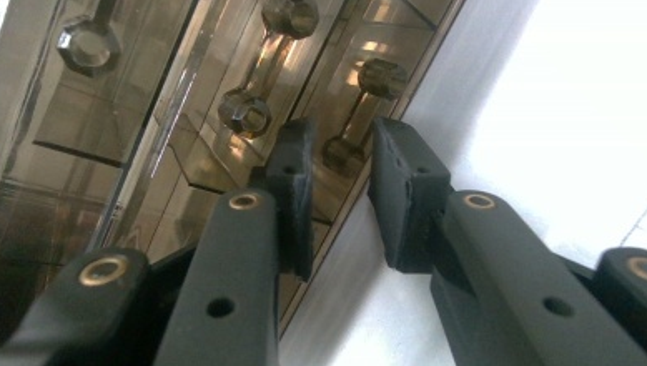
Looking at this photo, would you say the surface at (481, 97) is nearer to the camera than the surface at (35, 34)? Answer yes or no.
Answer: No
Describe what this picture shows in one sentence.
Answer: A dark two-fingered gripper is in front of a brownish, see-through unit with faceted knobs, beside a pale, shiny surface.
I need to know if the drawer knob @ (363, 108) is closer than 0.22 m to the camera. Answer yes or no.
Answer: Yes
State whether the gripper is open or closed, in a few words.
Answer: Partly open.
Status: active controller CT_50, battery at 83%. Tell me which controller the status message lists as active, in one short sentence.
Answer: The active controller is CT_50.
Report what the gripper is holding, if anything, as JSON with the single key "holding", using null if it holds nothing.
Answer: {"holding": null}
